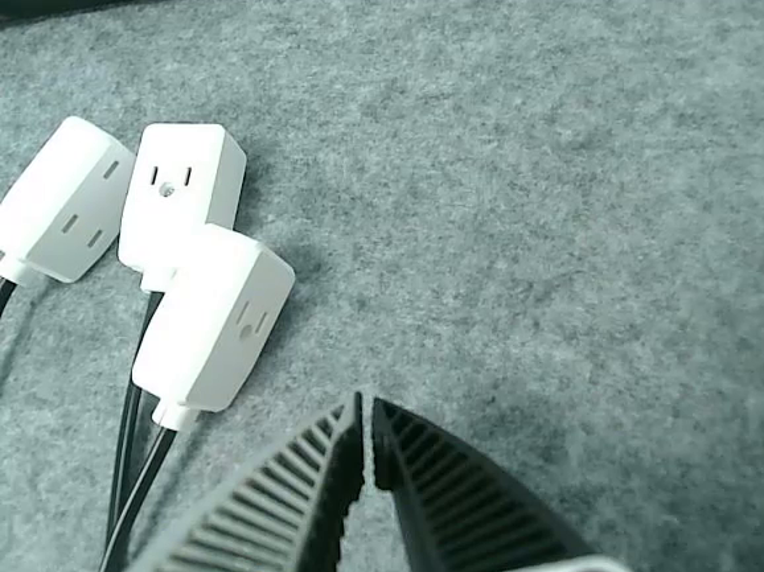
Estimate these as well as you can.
Between the clamped white block at (209, 328) and the white plug at (187, 182), the one closer to the camera is the clamped white block.
The estimated length of the clamped white block at (209, 328) is 56 millimetres.
Between the white plug at (187, 182) and the clamped white block at (209, 328), the distance is 57 millimetres.
